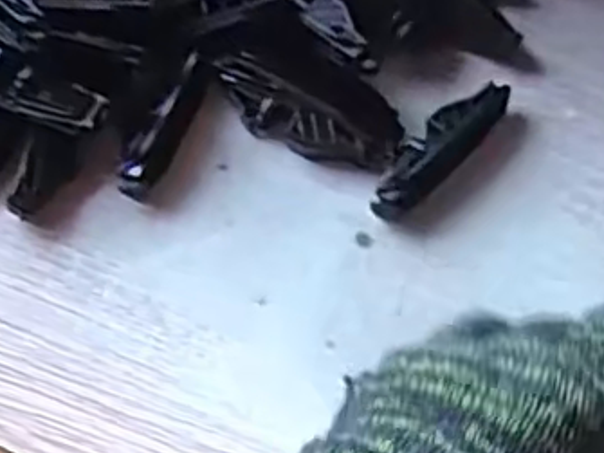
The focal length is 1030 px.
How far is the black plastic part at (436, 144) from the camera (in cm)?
41.2
